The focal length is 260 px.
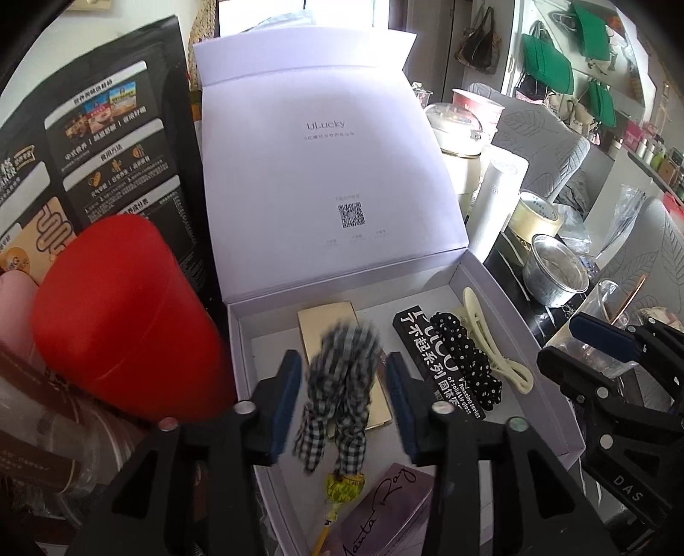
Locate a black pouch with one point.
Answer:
[107, 150]

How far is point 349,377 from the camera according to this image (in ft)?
0.38

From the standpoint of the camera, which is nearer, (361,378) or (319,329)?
(361,378)

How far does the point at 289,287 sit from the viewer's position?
0.19 metres

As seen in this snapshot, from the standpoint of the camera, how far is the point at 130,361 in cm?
8.6

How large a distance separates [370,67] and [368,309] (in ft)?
0.87

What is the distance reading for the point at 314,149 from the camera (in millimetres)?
197

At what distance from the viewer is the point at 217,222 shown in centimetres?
18.1

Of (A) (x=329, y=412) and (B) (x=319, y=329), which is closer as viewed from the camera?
(A) (x=329, y=412)

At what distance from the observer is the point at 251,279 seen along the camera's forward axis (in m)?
0.19

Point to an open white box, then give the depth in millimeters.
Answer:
(496, 311), 207 millimeters

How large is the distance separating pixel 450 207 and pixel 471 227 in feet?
0.21

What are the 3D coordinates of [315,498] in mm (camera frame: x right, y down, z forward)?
(-18, 151, 146)

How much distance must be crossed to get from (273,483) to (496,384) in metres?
0.18

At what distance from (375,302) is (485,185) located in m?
0.17

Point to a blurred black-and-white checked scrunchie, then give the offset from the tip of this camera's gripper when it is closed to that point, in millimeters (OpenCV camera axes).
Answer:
(342, 364), offset (1, -1, -16)

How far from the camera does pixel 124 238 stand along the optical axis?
0.306ft

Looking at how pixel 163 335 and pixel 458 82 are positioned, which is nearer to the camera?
pixel 163 335

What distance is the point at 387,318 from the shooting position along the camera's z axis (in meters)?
0.24

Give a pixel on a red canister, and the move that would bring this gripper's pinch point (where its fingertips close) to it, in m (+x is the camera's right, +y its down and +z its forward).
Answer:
(120, 308), offset (-0.091, -0.027, -0.050)

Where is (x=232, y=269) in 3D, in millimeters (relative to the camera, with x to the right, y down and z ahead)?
(-80, -15, 183)
